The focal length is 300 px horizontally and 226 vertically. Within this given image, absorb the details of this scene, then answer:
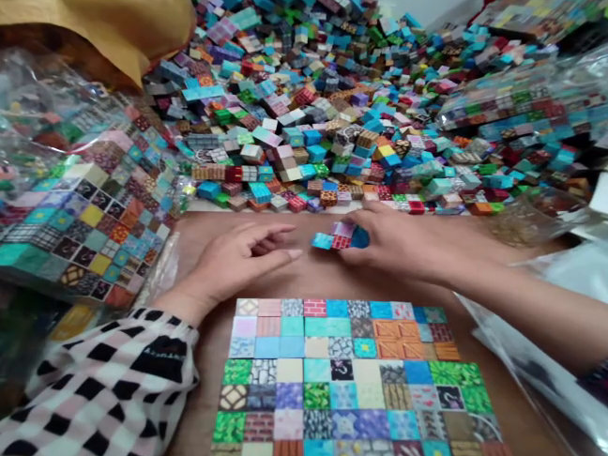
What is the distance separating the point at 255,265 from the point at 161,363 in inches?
4.54

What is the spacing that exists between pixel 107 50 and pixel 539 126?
564mm

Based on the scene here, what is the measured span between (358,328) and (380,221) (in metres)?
0.127

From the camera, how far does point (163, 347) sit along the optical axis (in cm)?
23.1

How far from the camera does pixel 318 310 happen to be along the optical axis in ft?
0.930

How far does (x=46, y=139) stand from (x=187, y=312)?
0.853ft

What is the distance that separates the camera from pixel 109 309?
12.10 inches

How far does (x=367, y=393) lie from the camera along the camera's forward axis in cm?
24.5

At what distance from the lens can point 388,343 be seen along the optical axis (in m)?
0.271

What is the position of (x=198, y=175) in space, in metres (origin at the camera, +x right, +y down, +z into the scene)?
(-0.132, -0.088, 0.365)

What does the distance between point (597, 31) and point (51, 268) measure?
1.083 meters

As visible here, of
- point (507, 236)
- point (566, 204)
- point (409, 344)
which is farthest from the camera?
point (566, 204)

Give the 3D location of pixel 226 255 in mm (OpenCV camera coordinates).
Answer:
(-74, 33, 288)

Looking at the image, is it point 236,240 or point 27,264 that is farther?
point 236,240

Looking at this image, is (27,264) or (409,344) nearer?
(27,264)

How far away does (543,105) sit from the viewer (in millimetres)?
401

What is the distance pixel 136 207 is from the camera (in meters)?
0.300

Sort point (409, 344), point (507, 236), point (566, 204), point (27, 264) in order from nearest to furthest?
1. point (27, 264)
2. point (409, 344)
3. point (507, 236)
4. point (566, 204)

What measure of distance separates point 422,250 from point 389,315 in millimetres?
87

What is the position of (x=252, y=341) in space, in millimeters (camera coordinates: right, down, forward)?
(-43, 123, 261)

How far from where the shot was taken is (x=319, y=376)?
249 millimetres

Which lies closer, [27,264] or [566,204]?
[27,264]

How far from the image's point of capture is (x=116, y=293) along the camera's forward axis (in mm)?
286
